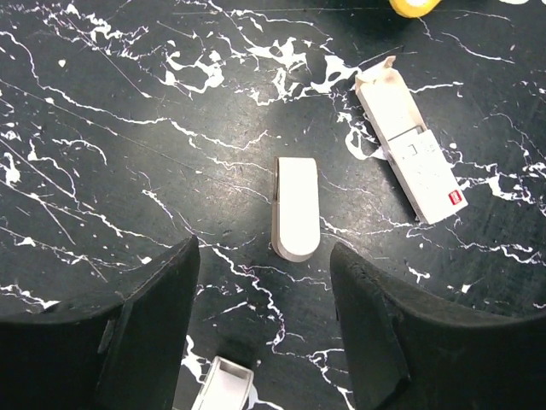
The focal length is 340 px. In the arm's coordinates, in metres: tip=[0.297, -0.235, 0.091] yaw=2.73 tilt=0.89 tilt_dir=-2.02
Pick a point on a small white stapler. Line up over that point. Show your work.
Small white stapler: at (296, 218)
Where the gripper would land: (259, 237)
Offset right in the image ≈ 0.019 m
Offset up in the image ≈ 0.013 m
Image right, in the arm's axes = (cos(yaw), sin(yaw)) = (cos(2.73), sin(2.73)) = (-0.916, 0.400)
Image up, in the arm's axes = (-sin(yaw), cos(yaw)) = (-0.400, -0.916)
Move = offset right × image right + offset up × image up = 0.019 × (-0.916, 0.400) + 0.013 × (-0.400, -0.916) = (-0.023, -0.004) m
Goal = tip + move = (0.297, -0.235) + (-0.023, -0.004) = (0.274, -0.239) m
Length of the move = √((-0.023)² + (-0.004)²) = 0.023 m
Lined up already (within 0.02 m)? 0.023 ≥ 0.02, so no
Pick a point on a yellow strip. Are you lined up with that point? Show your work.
Yellow strip: at (410, 13)
Where the gripper would land: (259, 237)
Offset right in the image ≈ 0.088 m
Offset up in the image ≈ 0.136 m
Image right, in the arm's axes = (cos(yaw), sin(yaw)) = (cos(2.73), sin(2.73)) = (-0.916, 0.400)
Image up, in the arm's axes = (-sin(yaw), cos(yaw)) = (-0.400, -0.916)
Move = offset right × image right + offset up × image up = 0.088 × (-0.916, 0.400) + 0.136 × (-0.400, -0.916) = (-0.135, -0.089) m
Goal = tip + move = (0.297, -0.235) + (-0.135, -0.089) = (0.162, -0.324) m
Length of the move = √((-0.135)² + (-0.089)²) = 0.162 m
Lined up (within 0.02 m)? 0.162 ≥ 0.02, so no
